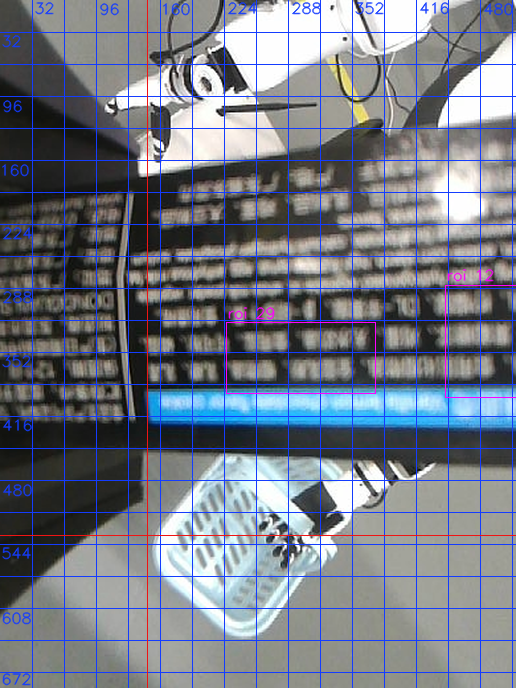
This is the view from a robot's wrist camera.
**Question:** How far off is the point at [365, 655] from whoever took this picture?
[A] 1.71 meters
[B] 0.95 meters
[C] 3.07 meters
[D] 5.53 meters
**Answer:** A

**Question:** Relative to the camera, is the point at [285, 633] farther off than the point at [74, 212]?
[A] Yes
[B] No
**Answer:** A

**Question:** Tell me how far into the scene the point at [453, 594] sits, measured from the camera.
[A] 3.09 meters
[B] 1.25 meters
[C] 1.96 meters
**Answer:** C

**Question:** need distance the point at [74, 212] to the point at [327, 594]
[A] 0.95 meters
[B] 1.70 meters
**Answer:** B

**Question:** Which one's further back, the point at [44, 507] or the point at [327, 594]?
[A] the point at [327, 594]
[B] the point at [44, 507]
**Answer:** A

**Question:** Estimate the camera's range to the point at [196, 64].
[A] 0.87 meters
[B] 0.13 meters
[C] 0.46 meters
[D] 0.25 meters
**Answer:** A

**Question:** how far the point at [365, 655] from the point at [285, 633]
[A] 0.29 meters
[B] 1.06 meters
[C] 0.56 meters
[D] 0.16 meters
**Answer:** A

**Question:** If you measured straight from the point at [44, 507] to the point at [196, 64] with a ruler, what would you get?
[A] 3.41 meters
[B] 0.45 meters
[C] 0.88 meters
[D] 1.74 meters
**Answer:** C

